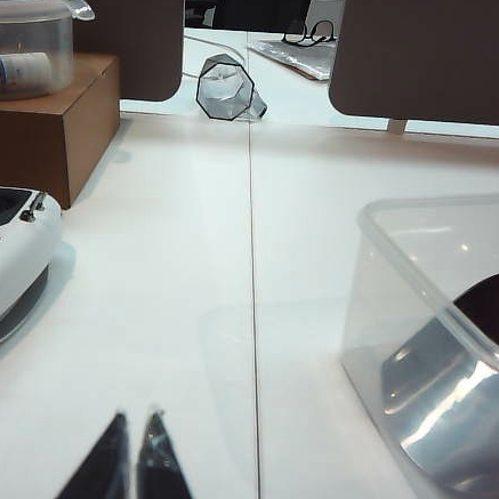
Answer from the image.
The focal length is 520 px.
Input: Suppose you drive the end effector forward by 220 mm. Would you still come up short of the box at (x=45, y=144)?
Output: Yes
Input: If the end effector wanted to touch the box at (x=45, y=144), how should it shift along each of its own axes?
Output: Left 122 mm, down 79 mm and forward 369 mm
